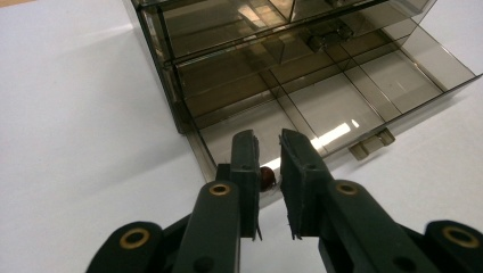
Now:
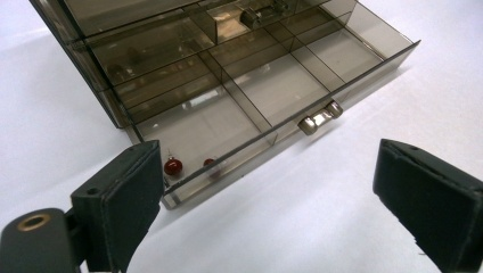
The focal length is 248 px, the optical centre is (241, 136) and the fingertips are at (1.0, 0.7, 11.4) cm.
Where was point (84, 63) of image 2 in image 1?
[168, 78]
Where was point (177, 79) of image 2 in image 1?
[239, 92]
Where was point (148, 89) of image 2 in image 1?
[213, 100]
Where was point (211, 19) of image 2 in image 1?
[281, 43]
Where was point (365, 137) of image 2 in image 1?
[412, 166]
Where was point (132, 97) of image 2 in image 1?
[198, 107]
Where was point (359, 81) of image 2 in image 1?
[415, 112]
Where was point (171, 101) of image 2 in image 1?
[228, 112]
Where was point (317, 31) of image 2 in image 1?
[371, 52]
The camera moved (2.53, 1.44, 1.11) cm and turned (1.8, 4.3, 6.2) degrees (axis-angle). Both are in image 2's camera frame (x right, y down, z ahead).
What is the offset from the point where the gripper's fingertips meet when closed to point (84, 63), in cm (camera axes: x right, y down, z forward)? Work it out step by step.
In image 1: (168, 78)
Lens distortion: small
Without the rotation = (168, 78) rotated by (-1.8, -4.3, -6.2) degrees = (142, 94)
Parallax in x = 142 - 84 = 58 px
Pixels from centre = 142 - 241 = -99 px
Depth = (focal length * move right - pixels from centre * move ahead) / parallax = (248 * 2.53 - (-99) * 1.11) / 58 = (627.44 - (-109.89)) / 58 = 737.33 / 58 = 12.7 cm
Right of the camera = (x - centre x) * depth / focal length = (84 - 241) * 12.7 / 248 = -8.0 cm
Down from the camera = (y - centre y) * depth / focal length = (63 - 136) * 12.7 / 248 = -3.7 cm
From the fingertips = (right, down, depth) - fingertips = (-8.0, -3.7, 12.7) - (1.0, 0.7, 11.4) = (-9.0, -4.4, 1.3) cm
Would the fingertips close on that exact spot? no
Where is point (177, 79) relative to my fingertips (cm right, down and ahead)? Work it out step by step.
In image 1: (239, 92)
Lens distortion: small
Without the rotation = (239, 92) rotated by (-1.8, -4.3, -6.2) degrees = (216, 101)
Parallax in x = 216 - 177 = 39 px
Pixels from centre = 216 - 241 = -25 px
Depth = (focal length * move right - pixels from centre * move ahead) / parallax = (248 * 2.53 - (-25) * 1.11) / 39 = (627.44 - (-27.75)) / 39 = 655.19 / 39 = 16.8 cm
Right of the camera = (x - centre x) * depth / focal length = (177 - 241) * 16.8 / 248 = -4.3 cm
Down from the camera = (y - centre y) * depth / focal length = (79 - 136) * 16.8 / 248 = -3.9 cm
From the fingertips = (right, down, depth) - fingertips = (-4.3, -3.9, 16.8) - (1.0, 0.7, 11.4) = (-5.3, -4.6, 5.4) cm
Would the fingertips close on that exact spot? no
